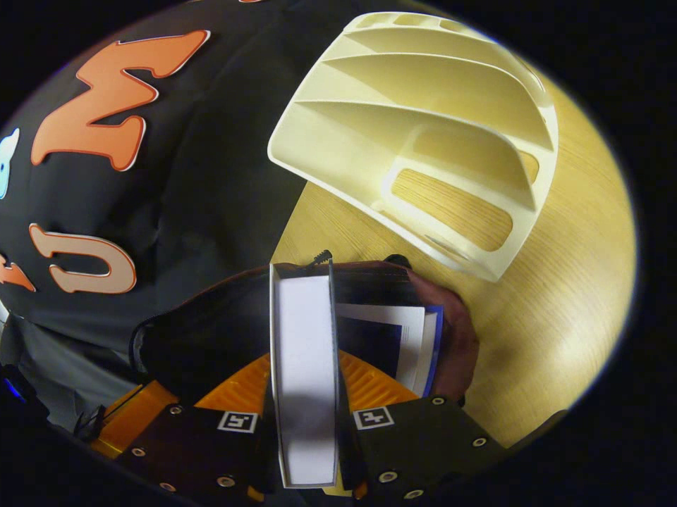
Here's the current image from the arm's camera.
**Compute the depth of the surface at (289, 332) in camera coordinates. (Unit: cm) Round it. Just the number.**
12

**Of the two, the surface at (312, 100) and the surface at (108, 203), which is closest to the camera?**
surface at (312, 100)

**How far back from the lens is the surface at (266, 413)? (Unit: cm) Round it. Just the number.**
7

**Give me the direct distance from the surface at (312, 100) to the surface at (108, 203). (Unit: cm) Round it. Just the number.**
42

